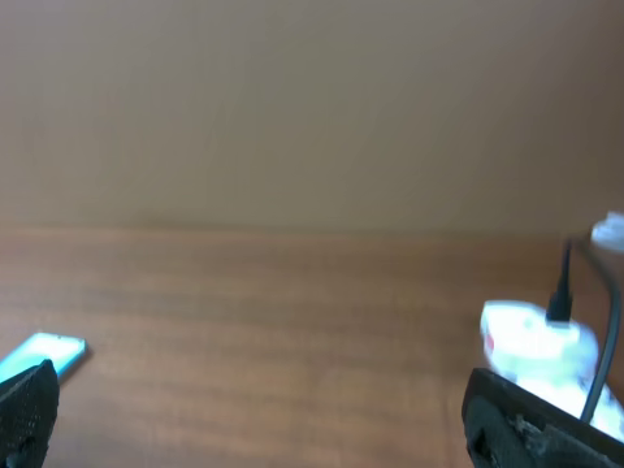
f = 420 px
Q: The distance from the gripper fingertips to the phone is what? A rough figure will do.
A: 37 centimeters
